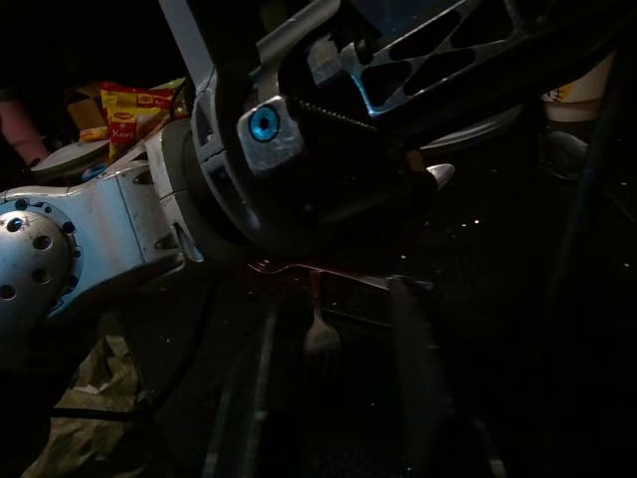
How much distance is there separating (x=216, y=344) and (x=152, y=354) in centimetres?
5.0

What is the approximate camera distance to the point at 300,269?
0.328m

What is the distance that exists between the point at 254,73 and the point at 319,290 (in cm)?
19.9

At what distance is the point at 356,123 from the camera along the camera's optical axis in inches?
4.09

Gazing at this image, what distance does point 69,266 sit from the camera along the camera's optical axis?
15.1 cm

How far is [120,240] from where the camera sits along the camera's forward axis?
5.83 inches

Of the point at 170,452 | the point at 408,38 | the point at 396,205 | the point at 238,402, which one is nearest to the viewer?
the point at 238,402

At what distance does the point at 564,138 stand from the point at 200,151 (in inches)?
14.39

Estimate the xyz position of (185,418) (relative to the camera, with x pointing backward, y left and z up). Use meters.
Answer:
(-0.224, 0.077, -0.109)

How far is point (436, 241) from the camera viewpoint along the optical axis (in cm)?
31.6

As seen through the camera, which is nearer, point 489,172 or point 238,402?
point 238,402

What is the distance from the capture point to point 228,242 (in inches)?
5.92

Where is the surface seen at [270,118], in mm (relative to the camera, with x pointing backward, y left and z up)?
(-106, 13, 29)

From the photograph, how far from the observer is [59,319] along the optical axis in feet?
0.502

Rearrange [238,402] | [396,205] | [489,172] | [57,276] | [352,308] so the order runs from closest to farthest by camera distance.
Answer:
[238,402] < [396,205] < [57,276] < [352,308] < [489,172]

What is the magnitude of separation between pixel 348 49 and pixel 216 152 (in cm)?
4.9

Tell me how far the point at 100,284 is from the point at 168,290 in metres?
0.025

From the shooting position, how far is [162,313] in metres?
0.323

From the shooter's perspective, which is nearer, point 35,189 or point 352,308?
point 35,189

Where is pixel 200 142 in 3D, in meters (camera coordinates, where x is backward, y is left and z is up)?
(-0.127, 0.038, 0.027)

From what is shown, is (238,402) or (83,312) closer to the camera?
(238,402)

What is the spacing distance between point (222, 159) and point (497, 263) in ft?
0.726

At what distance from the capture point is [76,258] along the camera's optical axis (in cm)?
15.2
